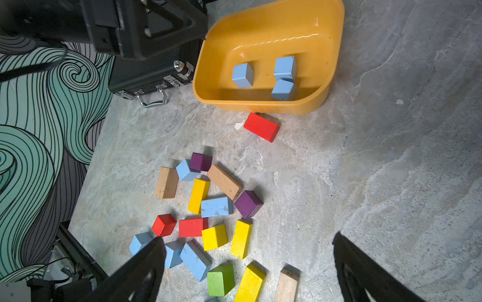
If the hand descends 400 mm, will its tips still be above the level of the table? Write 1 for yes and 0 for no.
0
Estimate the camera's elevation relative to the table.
276 mm
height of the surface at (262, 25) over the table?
36 mm
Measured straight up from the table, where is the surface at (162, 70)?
61 mm
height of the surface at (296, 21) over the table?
33 mm
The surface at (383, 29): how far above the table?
0 mm
